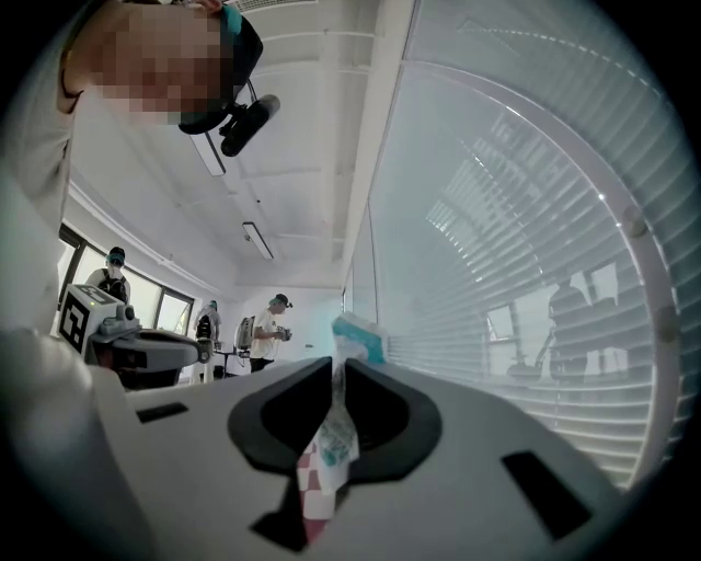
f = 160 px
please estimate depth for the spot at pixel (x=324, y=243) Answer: About 13.9 feet
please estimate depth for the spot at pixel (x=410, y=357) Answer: About 2.0 feet
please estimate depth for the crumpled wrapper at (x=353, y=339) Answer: About 0.4 feet
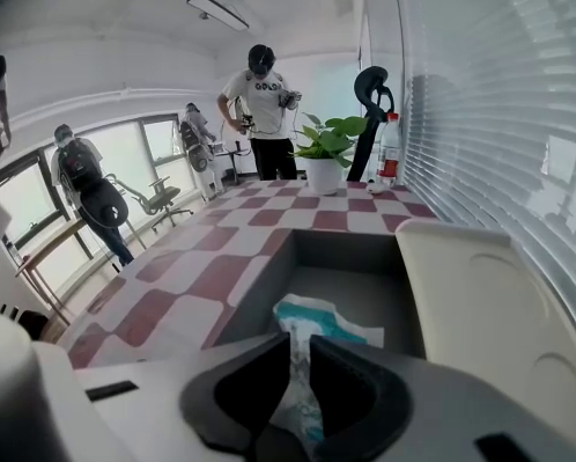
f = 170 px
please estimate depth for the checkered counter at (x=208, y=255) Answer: About 0.9 feet
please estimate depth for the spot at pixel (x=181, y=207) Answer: About 10.7 feet
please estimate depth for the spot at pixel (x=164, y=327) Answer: About 0.5 feet
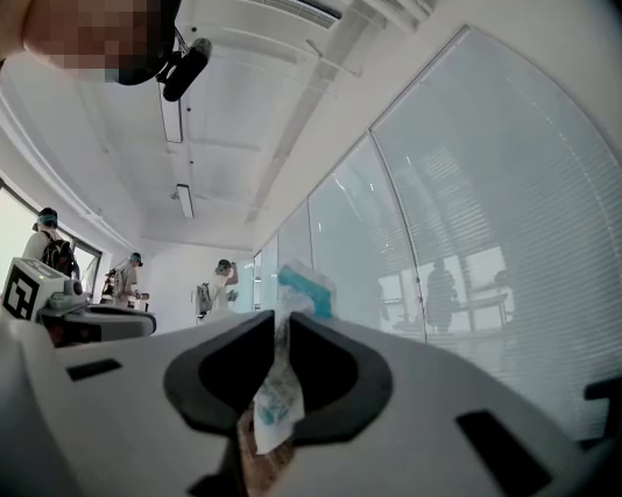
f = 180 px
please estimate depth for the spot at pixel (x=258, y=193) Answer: About 12.6 feet
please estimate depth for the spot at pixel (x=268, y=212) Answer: About 12.4 feet
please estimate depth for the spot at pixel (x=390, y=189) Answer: About 3.7 feet
